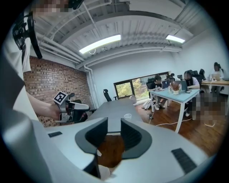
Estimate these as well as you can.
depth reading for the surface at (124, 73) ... 2.6 m
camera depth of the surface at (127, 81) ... 2.8 m
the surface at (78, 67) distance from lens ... 2.0 m
